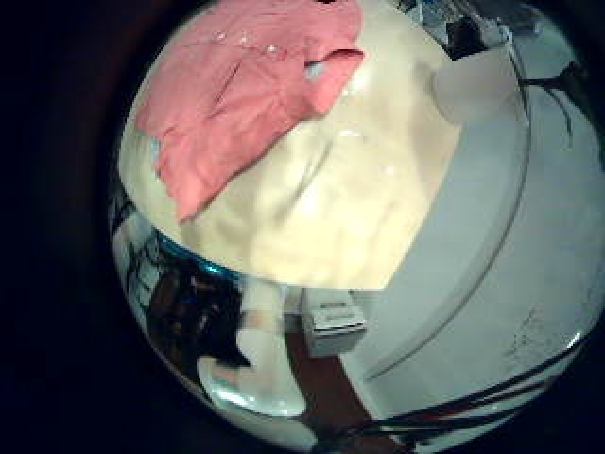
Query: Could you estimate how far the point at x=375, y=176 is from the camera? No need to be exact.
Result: About 29 centimetres from the camera.
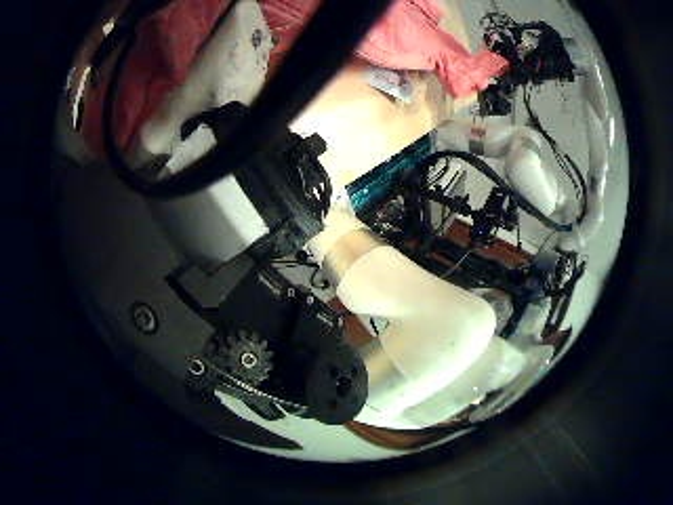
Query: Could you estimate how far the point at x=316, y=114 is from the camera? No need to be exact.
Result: About 21 centimetres from the camera.
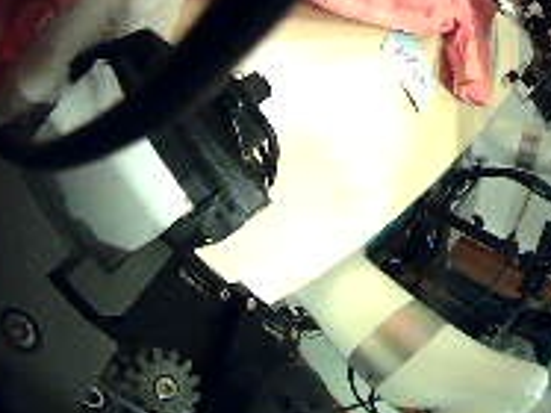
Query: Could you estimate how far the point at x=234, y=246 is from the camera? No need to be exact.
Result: About 17 centimetres from the camera.
